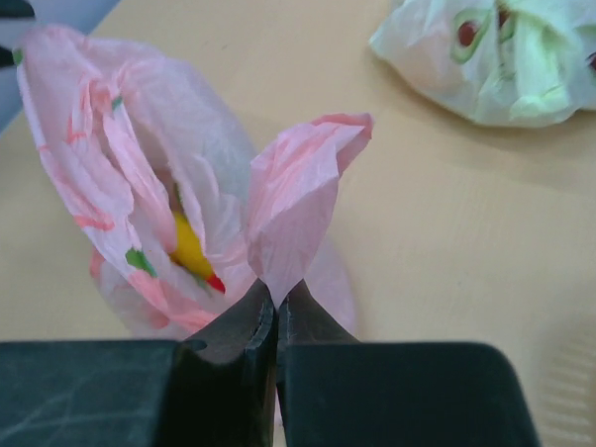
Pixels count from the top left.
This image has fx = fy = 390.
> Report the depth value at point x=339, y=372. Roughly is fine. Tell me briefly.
0.03 m.
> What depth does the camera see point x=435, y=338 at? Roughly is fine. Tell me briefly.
Roughly 0.33 m.
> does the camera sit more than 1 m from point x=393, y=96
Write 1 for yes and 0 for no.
0
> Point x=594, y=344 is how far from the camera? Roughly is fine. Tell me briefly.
I'd say 0.31 m.
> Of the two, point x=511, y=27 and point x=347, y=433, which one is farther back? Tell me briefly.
Looks like point x=511, y=27.
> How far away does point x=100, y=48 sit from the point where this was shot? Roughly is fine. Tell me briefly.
It's roughly 0.29 m from the lens.
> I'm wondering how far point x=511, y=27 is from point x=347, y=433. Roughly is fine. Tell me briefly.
The distance is about 0.42 m.
